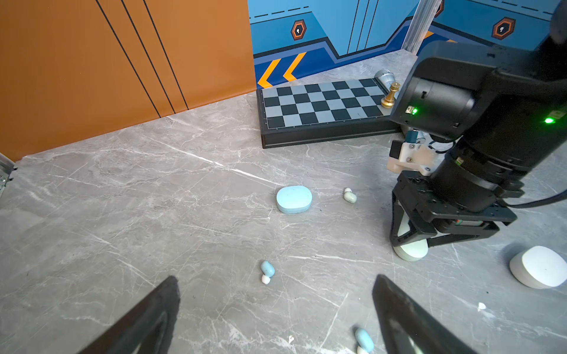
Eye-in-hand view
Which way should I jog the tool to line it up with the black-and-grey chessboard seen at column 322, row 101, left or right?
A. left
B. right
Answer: B
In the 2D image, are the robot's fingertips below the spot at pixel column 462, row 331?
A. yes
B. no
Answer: B
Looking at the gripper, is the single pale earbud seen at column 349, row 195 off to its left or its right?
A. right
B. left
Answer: A
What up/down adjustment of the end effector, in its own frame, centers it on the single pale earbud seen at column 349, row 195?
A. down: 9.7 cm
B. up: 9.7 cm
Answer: A
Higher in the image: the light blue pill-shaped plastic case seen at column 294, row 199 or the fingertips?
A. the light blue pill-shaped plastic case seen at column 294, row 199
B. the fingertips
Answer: A
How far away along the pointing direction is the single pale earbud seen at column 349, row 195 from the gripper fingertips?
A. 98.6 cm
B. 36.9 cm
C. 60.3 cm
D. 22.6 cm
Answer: D
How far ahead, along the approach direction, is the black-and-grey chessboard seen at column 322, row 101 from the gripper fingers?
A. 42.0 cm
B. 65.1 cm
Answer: A
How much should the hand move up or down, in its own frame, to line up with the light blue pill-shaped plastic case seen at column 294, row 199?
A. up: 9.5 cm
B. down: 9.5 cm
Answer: B
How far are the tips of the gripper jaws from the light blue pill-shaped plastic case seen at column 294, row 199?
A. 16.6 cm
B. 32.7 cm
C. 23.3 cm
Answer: C
